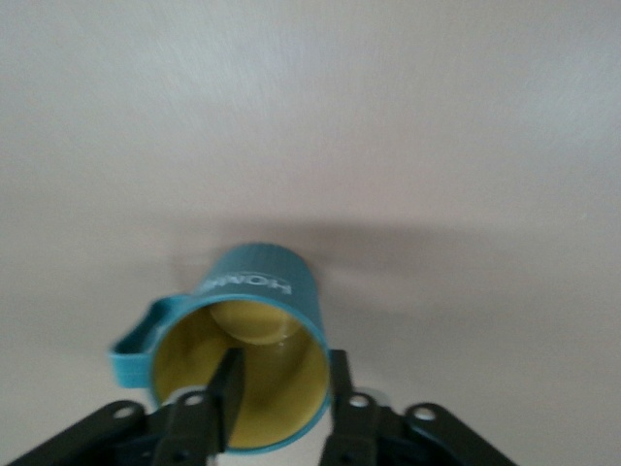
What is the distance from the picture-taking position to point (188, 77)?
8.69 inches

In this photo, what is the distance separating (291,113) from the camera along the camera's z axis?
229 millimetres

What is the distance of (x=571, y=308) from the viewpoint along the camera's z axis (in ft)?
0.887

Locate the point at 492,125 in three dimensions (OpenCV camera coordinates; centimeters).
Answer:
(11.3, -6.9, 23.6)

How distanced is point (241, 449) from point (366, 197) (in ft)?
0.517

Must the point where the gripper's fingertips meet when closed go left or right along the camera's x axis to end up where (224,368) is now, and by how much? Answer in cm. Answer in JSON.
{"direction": "left", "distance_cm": 2.2}

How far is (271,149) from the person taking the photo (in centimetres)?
23.3

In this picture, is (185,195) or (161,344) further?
(185,195)

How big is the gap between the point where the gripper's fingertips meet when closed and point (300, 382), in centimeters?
3.8

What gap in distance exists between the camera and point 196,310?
0.226 metres

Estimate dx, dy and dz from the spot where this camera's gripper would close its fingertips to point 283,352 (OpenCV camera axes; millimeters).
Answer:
(-7, 13, 66)

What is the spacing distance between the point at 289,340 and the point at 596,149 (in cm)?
23.4

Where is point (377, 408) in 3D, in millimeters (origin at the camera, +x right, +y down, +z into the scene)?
(20, 53, 114)

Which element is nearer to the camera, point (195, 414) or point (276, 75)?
point (195, 414)

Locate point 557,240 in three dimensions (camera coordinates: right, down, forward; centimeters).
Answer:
(16.9, 0.4, 25.7)

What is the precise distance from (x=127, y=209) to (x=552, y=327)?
0.308 meters

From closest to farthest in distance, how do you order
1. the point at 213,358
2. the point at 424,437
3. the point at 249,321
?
the point at 424,437
the point at 213,358
the point at 249,321

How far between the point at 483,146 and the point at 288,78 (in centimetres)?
13.0

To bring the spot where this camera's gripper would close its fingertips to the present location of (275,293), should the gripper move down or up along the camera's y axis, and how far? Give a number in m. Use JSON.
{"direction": "up", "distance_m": 0.034}

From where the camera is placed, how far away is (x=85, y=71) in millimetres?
217

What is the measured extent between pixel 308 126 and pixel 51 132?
155 mm

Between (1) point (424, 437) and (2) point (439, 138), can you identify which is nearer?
(1) point (424, 437)

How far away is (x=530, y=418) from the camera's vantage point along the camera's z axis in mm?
293

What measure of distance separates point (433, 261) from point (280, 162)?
122mm

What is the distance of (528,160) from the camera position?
242mm

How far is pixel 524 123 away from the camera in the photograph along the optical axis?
9.30 inches

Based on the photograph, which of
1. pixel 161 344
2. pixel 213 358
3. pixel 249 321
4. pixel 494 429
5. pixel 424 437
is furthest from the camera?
pixel 494 429
